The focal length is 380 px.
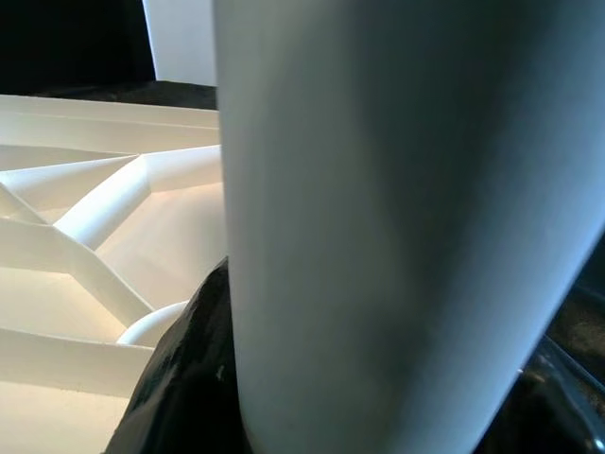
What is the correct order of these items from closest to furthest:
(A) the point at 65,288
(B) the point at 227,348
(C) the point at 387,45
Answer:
(C) the point at 387,45, (B) the point at 227,348, (A) the point at 65,288

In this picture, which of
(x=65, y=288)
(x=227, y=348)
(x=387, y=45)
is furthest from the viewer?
(x=65, y=288)

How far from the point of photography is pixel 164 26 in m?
0.594

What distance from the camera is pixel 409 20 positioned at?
39 millimetres

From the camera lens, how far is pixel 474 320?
0.173 feet

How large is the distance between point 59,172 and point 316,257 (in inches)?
10.11

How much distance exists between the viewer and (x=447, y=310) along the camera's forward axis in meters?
0.051

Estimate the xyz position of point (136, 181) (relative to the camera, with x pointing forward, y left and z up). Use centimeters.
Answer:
(26.6, 11.6, 2.9)

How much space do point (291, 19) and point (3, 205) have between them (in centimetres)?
24.7

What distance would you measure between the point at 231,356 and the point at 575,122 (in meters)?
0.056

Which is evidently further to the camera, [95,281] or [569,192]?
[95,281]

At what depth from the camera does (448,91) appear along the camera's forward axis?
0.132 feet

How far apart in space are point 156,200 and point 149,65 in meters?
0.433

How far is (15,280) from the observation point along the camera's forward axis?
0.628 ft

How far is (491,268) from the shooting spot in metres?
0.049

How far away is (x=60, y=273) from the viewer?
196 millimetres

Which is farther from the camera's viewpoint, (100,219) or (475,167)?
(100,219)

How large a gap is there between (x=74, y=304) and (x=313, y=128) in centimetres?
17.5

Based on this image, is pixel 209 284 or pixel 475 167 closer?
pixel 475 167

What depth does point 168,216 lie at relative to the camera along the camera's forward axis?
253mm

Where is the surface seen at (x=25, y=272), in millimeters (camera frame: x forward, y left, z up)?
(197, 144, -26)

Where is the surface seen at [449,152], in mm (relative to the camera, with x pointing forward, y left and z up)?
(43, -16, 8)
